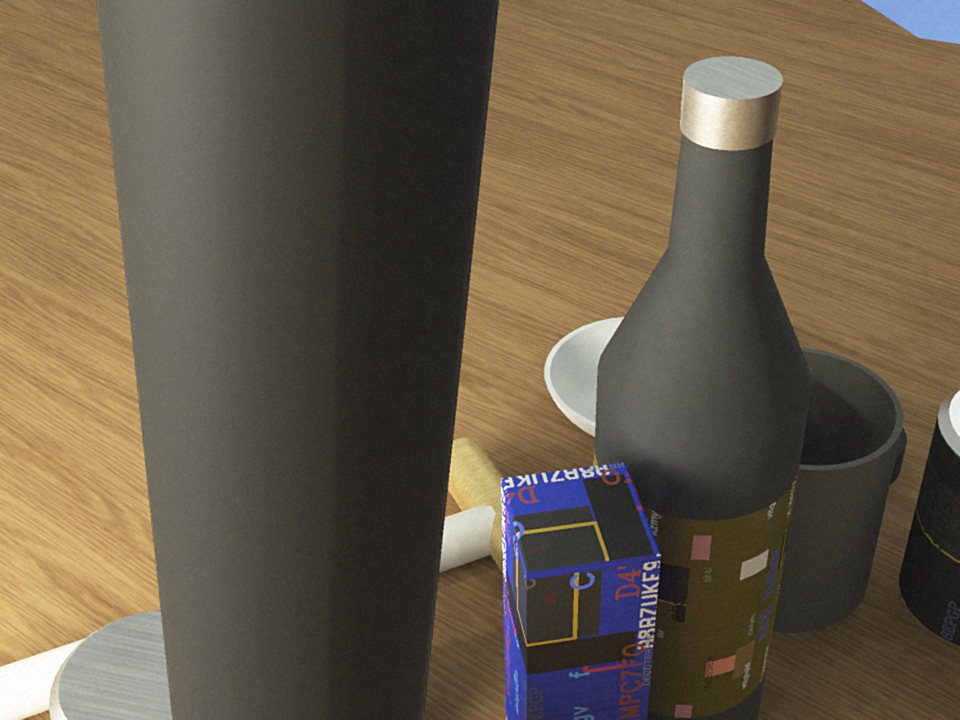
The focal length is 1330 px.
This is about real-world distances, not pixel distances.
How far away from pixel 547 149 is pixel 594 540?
61.4cm

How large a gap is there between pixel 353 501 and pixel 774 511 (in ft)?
0.92

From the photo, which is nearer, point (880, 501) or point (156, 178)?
point (156, 178)

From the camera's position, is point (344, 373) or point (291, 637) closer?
point (344, 373)

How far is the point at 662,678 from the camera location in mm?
523

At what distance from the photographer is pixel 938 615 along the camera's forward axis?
60.5 centimetres

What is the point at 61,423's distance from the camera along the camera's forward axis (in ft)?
2.48

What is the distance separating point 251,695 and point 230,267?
0.11 metres

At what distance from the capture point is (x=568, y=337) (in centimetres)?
75.8

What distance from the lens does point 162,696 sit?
0.45 metres

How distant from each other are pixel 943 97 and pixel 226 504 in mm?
945

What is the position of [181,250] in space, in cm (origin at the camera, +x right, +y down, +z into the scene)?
(-4.4, -1.6, 19.8)

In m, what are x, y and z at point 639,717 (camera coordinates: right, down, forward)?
(0.056, 0.126, 0.468)

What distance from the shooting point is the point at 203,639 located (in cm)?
25.9

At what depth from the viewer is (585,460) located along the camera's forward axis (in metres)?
0.72

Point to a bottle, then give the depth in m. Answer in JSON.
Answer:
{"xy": [712, 403], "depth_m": 0.443}

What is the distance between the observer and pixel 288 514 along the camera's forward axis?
230 mm
